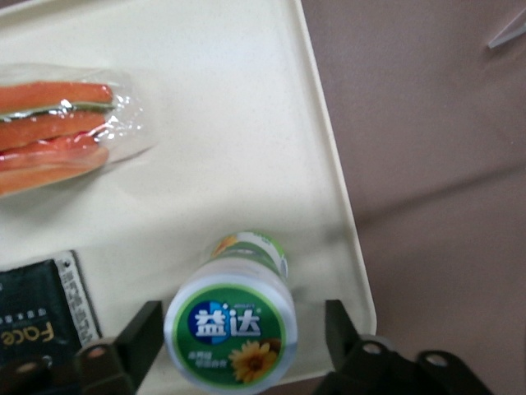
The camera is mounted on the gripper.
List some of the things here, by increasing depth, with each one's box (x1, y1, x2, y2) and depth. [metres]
1. white green gum bottle: [164, 231, 298, 395]; 0.125 m
2. packaged sandwich: [0, 64, 149, 196]; 0.166 m
3. black packet: [0, 251, 100, 366]; 0.187 m
4. white plastic tray: [0, 0, 376, 382]; 0.196 m

